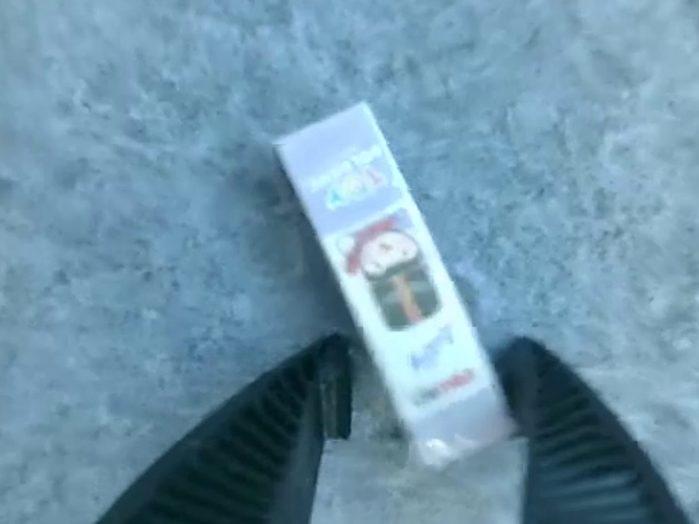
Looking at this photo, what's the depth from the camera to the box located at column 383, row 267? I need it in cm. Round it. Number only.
10
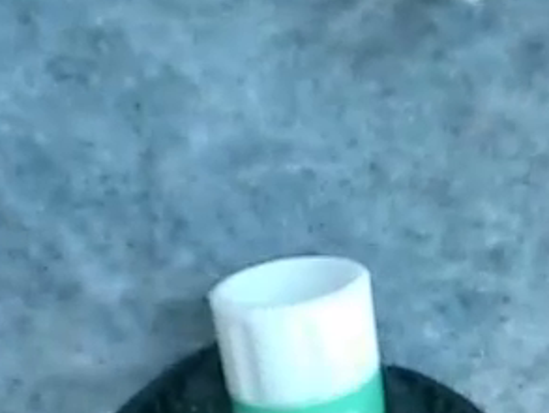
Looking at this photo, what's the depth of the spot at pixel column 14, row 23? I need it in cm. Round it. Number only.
11
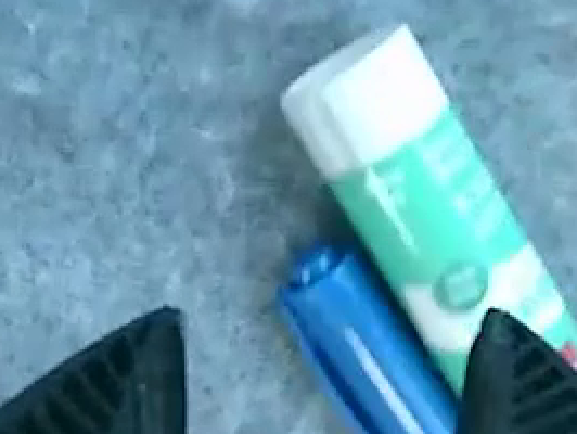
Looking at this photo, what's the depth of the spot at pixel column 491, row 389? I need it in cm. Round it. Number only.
11
